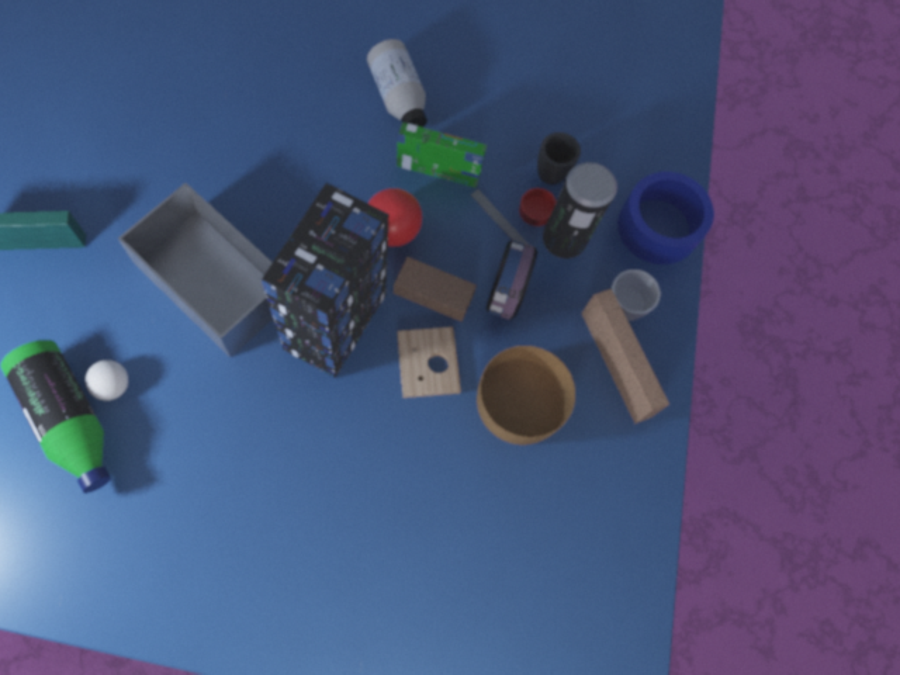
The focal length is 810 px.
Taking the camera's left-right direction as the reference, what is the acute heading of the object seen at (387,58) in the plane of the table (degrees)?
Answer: 69
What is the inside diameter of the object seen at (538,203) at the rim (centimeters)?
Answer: 4
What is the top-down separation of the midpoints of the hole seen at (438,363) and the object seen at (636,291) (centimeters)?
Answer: 23
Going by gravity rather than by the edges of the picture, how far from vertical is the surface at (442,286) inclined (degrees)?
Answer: 90
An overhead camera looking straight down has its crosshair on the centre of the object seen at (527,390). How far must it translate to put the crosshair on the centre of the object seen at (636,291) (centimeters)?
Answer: 18
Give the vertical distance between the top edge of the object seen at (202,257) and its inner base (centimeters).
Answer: 6
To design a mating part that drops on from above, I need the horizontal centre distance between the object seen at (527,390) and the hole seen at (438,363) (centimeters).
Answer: 10
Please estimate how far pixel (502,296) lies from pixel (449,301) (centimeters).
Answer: 7
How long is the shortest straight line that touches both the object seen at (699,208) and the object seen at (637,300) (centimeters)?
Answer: 4
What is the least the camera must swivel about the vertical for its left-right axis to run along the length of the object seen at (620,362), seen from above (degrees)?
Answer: 68
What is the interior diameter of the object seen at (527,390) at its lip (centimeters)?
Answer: 10
